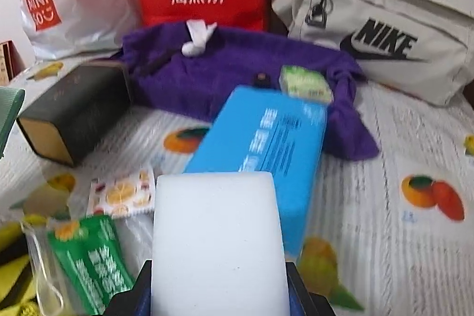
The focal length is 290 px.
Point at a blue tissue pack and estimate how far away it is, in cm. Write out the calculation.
Location: (269, 142)
Opposite edges: (197, 149), (314, 184)
Span in the image = √((314 - 197)² + (184 - 149)²) = 122 px
Actual span ≈ 8.5 cm
Distance from the camera = focal length × actual span / span in the image = 290 × 8.5 / 122 = 20.2 cm
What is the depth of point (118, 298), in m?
0.09
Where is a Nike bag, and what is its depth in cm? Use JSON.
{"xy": [378, 35], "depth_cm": 32.4}
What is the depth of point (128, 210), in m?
0.23
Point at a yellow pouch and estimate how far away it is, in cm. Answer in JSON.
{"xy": [12, 274], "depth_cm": 18.0}
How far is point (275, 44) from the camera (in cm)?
40.1
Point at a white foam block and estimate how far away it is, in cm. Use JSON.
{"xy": [218, 259], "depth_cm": 10.4}
